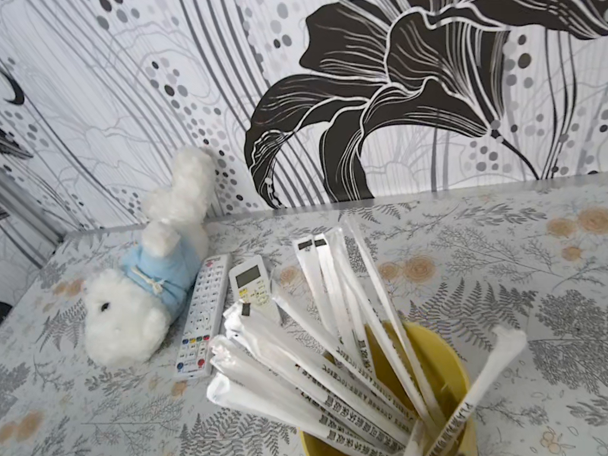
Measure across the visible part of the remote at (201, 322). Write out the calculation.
Real span: about 17.5 cm
Edges: (189, 377), (217, 254)
Span in the image = sqrt((217 - 189)^2 + (377 - 254)^2) = 126 px
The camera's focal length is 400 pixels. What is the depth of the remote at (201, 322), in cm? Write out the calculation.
Depth = focal length * real span / span in the image = 400 * 17.5 / 126 = 55.6 cm
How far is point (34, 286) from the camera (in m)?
0.755
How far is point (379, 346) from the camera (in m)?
0.308
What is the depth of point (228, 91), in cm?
55.9
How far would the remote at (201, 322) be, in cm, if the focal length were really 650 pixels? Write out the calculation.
Depth = focal length * real span / span in the image = 650 * 17.5 / 126 = 90.3 cm
